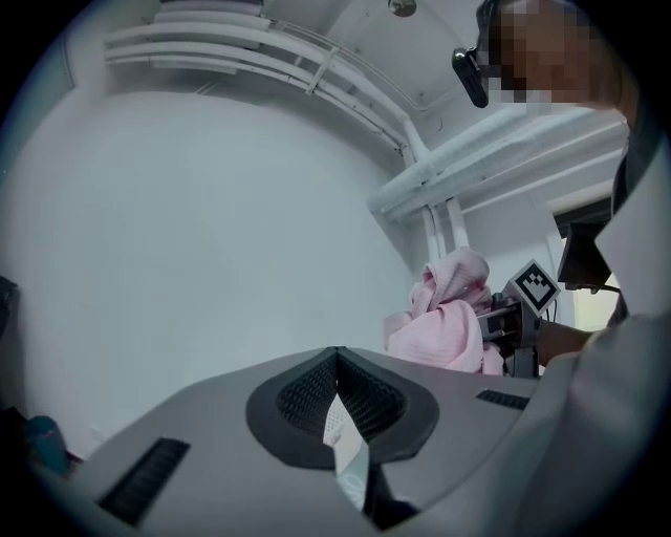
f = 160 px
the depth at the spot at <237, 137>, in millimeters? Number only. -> 707
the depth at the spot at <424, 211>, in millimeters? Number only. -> 1077
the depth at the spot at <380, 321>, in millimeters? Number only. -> 1007
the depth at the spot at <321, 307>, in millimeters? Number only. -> 805
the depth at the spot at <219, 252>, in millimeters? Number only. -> 596
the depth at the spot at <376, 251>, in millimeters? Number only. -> 1121
